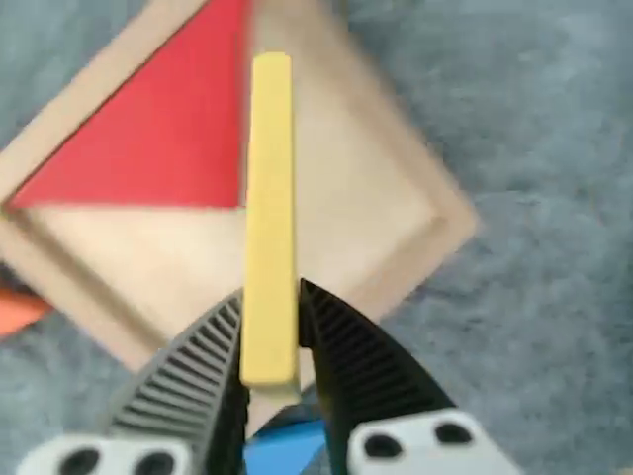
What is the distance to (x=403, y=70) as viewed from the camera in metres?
0.153

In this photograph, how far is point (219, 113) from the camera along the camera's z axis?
139 millimetres

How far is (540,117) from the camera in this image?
0.162 metres

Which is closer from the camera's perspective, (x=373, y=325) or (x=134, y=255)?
(x=373, y=325)

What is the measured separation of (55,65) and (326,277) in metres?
0.112

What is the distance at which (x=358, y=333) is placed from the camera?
4.03 inches

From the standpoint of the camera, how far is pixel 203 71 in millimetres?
136

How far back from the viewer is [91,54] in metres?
0.141

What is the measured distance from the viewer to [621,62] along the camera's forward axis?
161 millimetres

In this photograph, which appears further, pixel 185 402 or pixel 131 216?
pixel 131 216

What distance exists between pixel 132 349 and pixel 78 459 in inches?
3.47

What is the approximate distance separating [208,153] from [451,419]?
0.103 m

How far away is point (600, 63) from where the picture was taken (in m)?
0.160

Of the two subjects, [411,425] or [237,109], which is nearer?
[411,425]

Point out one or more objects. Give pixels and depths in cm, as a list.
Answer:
- red triangle (157, 139): 13.8 cm
- square wooden tray (376, 224): 16.1 cm

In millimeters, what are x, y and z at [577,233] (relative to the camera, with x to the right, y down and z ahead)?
(100, -2, 172)

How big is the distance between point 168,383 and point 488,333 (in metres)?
0.131

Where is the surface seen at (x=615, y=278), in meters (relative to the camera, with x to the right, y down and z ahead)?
(0.119, 0.016, 0.177)
